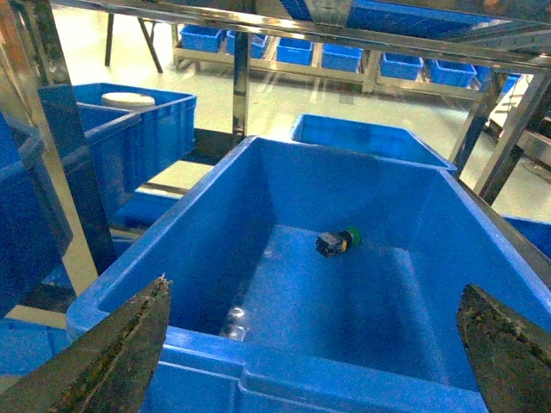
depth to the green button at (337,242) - 60.4 cm
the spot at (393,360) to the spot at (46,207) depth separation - 10.2 cm
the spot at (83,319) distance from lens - 20.6 cm
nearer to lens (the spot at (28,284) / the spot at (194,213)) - the spot at (194,213)
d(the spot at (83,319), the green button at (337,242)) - 45.3 cm
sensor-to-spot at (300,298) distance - 50.9 cm
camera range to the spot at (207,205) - 40.2 cm
